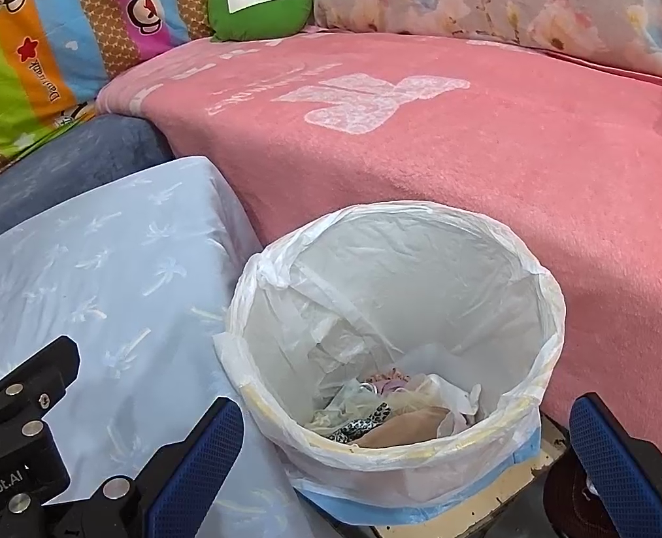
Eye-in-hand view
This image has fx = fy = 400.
Query: How far does the lined waste bin at x=397, y=322 lie from the point of view of this shot (centimeters)?
Result: around 45.6 centimetres
Query: Which is nearest the camera out of the spot at x=161, y=472 and the pink blanket at x=535, y=165?
Result: the spot at x=161, y=472
Query: Is the spot at x=513, y=297 or the spot at x=227, y=90 the nearer one?
Result: the spot at x=513, y=297
